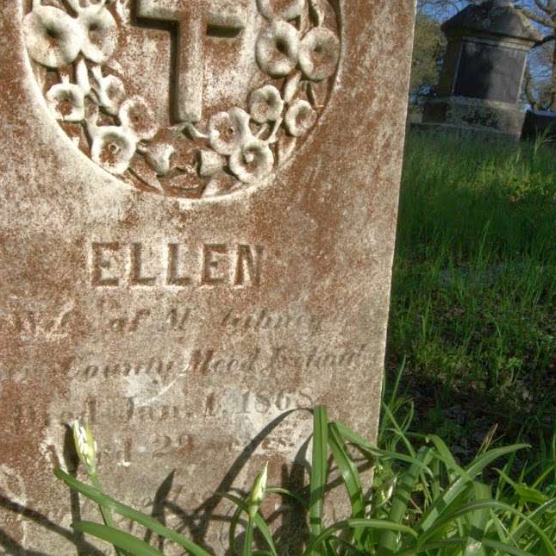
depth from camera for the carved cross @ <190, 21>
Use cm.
Estimated at 78.7 centimeters.
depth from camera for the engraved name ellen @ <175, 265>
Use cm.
Estimated at 84.1 centimeters.
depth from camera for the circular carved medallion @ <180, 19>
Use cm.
Estimated at 78.6 centimeters.
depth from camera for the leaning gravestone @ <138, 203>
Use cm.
Estimated at 80.9 centimeters.
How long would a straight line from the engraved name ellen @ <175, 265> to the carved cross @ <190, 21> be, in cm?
roughly 21.6 centimeters
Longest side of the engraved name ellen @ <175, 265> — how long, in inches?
Looks like 6.3 inches.
